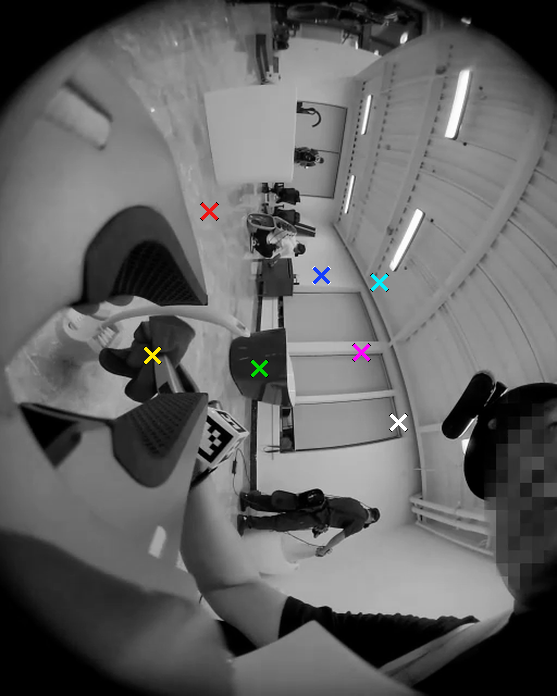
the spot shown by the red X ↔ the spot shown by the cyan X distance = 3.81 m
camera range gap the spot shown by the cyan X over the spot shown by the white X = 0.97 m
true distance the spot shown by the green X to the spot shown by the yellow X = 1.14 m
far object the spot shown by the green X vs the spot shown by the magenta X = the spot shown by the magenta X
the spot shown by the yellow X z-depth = 0.22 m
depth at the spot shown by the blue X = 3.88 m
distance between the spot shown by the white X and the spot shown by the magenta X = 1.45 m
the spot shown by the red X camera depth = 0.83 m
